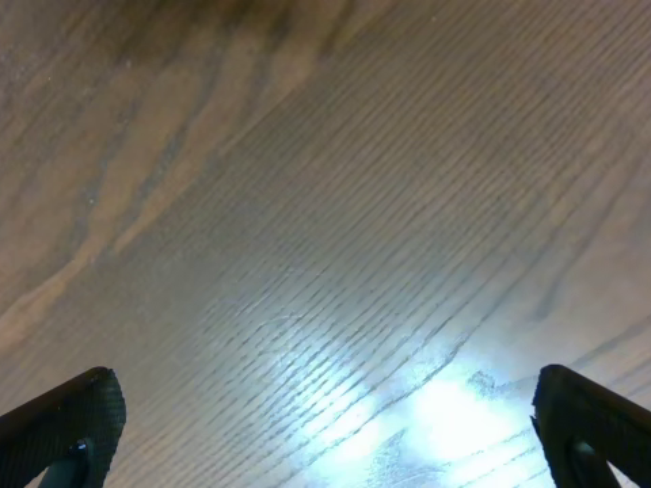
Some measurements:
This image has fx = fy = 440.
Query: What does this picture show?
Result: A close view of a shiny brown wooden surface with light reflecting off it and two black gripper fingers at the lower corners.
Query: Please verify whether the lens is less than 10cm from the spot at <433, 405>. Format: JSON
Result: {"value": false}
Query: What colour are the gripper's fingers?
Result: black
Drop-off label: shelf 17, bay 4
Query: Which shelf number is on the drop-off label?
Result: shelf 17
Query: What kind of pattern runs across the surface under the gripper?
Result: wood grain lines
